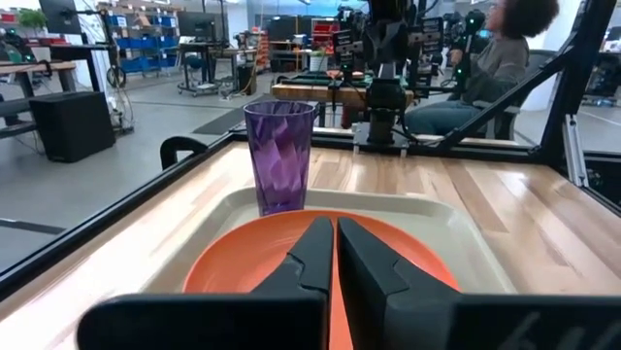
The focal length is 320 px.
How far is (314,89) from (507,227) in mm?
1387

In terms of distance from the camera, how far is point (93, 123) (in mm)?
2937

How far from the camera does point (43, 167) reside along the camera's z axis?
2.635 meters

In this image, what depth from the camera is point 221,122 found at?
3.937m

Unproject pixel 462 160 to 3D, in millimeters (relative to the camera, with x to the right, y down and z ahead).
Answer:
(330, -37, 691)

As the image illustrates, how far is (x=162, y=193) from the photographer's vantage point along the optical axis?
0.512 metres

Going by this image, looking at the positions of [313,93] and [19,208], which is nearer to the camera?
[313,93]

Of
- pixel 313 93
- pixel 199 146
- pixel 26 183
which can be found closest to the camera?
pixel 199 146

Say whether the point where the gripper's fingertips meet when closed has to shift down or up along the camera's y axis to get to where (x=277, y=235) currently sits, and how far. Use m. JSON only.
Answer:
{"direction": "down", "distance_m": 0.046}

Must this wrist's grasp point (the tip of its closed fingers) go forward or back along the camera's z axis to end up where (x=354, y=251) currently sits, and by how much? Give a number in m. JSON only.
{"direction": "back", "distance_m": 0.032}

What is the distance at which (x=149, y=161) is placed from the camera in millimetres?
2825

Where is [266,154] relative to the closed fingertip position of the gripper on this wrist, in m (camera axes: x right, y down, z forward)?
(-0.066, -0.048, 0.271)

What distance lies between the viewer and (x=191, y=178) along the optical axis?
57.3cm

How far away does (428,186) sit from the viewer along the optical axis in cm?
56.9

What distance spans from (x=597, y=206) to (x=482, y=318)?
651mm

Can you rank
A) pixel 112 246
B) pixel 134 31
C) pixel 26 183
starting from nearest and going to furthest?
pixel 112 246
pixel 26 183
pixel 134 31

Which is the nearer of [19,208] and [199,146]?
[199,146]

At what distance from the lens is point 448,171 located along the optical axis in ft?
2.084

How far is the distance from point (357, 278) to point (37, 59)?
4032mm

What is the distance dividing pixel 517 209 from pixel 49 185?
2972 mm

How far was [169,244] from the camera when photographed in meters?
0.389

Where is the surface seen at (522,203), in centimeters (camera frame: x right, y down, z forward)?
(34.5, 4.3, 51.2)

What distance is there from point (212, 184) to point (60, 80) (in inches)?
140.26

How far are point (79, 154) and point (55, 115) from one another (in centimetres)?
36.9

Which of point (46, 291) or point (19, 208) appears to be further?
point (19, 208)

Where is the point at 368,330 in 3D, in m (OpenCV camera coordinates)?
(0.012, 0.033, 0.068)

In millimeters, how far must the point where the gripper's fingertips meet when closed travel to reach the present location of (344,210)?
367
